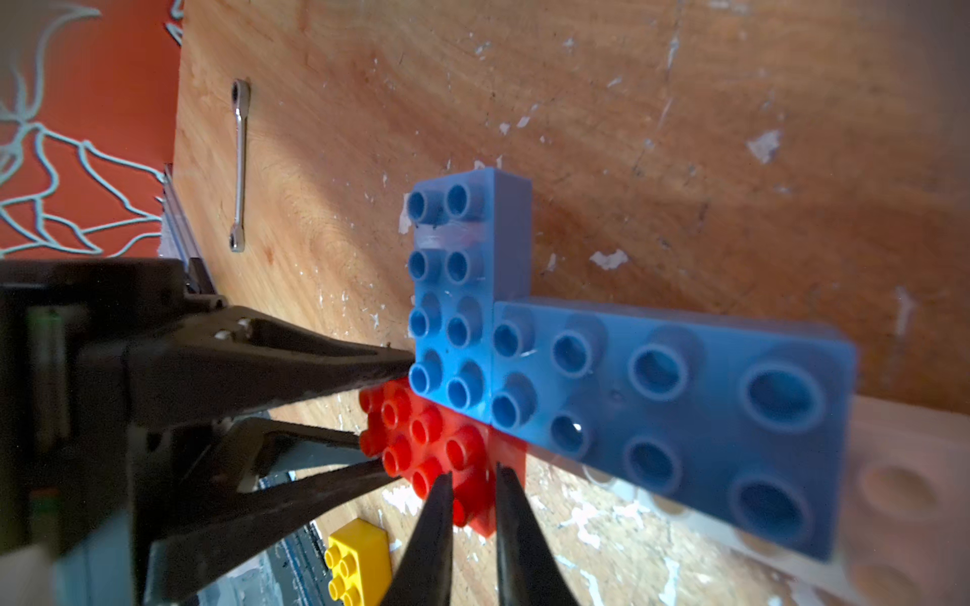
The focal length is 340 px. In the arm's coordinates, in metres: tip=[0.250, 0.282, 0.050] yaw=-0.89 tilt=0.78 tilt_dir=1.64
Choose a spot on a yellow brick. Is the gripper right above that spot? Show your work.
Yellow brick: at (355, 556)
Going straight down, the gripper lands at: (481, 488)
Offset right in the image ~ -0.105 m
Offset up in the image ~ -0.086 m
Image right, in the arm's axes = (cos(yaw), sin(yaw)) = (cos(-0.89), sin(-0.89)) = (0.629, -0.777)
Image up, in the arm's axes = (-sin(yaw), cos(yaw)) = (0.777, 0.629)
Move = offset right * image right + offset up * image up = -0.105 * (0.629, -0.777) + (-0.086) * (0.777, 0.629) = (-0.133, 0.027) m
New position = tip + move = (0.250, 0.282) + (-0.133, 0.027) = (0.117, 0.309) m
Length of the move = sqrt((-0.133)**2 + 0.027**2) = 0.136 m
Lined up (within 0.02 m)? 0.136 >= 0.02, so no
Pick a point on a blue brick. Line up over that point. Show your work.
Blue brick: at (470, 211)
Going straight down, the gripper lands at: (481, 488)
Offset right in the image ~ 0.001 m
Offset up in the image ~ 0.071 m
Image right, in the arm's axes = (cos(yaw), sin(yaw)) = (cos(-0.89), sin(-0.89)) = (0.629, -0.777)
Image up, in the arm's axes = (-sin(yaw), cos(yaw)) = (0.777, 0.629)
Move = offset right * image right + offset up * image up = 0.001 * (0.629, -0.777) + 0.071 * (0.777, 0.629) = (0.056, 0.044) m
New position = tip + move = (0.250, 0.282) + (0.056, 0.044) = (0.306, 0.326) m
Length of the move = sqrt(0.056**2 + 0.044**2) = 0.071 m
Lined up already (within 0.02 m)? 0.071 >= 0.02, so no
